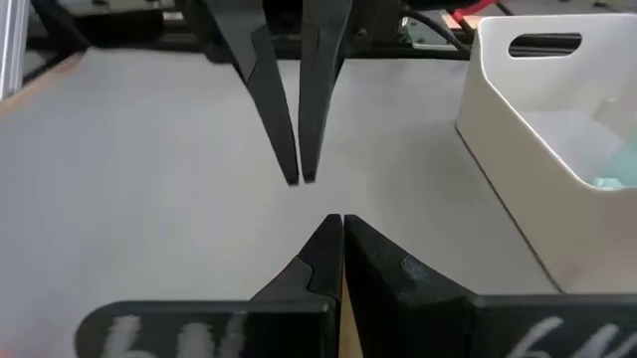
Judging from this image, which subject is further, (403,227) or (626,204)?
(403,227)

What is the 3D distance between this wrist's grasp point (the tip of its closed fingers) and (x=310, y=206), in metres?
0.102

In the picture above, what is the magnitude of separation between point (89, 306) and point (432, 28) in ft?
1.247

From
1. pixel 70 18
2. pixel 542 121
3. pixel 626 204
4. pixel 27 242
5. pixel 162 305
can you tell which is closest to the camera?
pixel 162 305

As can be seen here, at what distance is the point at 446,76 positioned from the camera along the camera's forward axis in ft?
1.112

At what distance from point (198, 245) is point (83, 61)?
312mm

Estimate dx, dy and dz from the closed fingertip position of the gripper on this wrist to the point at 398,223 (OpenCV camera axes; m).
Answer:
(0.042, 0.010, 0.091)

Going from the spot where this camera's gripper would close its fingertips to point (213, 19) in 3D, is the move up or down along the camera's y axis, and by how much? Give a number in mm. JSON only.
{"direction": "up", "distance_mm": 71}

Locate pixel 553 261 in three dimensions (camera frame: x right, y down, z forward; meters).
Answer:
(0.125, 0.044, 0.167)

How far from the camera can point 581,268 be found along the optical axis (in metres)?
0.152

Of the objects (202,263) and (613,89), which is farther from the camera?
(613,89)

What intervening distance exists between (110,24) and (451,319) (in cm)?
48.7

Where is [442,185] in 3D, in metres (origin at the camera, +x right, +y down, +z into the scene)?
(0.089, 0.006, 0.224)

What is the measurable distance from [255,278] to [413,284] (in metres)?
0.128

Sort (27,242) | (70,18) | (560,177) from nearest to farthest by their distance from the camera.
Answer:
1. (560,177)
2. (27,242)
3. (70,18)

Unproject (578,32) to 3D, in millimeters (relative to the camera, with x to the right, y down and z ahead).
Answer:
(202, -110, 244)

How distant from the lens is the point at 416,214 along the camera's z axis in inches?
8.10

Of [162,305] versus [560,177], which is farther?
[560,177]

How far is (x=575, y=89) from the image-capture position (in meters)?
0.270

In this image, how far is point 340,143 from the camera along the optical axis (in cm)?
25.6

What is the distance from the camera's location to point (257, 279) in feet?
0.568

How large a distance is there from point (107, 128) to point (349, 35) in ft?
0.778

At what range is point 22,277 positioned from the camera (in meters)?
0.172

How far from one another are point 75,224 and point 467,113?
0.282m

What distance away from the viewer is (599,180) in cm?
21.0

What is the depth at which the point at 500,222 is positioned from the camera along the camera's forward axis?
201mm

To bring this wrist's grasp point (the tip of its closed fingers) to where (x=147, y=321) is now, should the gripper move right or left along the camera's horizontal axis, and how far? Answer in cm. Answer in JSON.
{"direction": "left", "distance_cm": 2.8}
